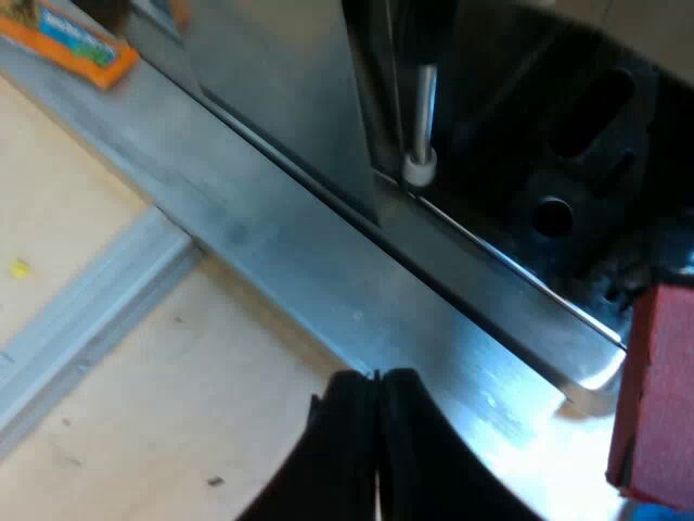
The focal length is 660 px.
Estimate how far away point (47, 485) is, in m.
0.327
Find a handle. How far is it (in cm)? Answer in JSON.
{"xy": [655, 402], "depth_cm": 15.5}
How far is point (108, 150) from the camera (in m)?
0.325
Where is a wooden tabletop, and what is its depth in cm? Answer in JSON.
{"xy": [162, 434], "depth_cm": 33.1}
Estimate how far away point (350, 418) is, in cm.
9.7
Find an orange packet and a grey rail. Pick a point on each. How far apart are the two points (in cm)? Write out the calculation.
Orange packet: pixel (81, 50), depth ≈ 33.0 cm
Grey rail: pixel (86, 314), depth ≈ 32.3 cm
Gap in the image plane ≈ 13.1 cm
Depth gap = 33.0 - 32.3 = 0.7 cm
Total distance = √(gap in the image plane² + depth gap²) = √(13.1² + 0.7²) = 13.1 cm
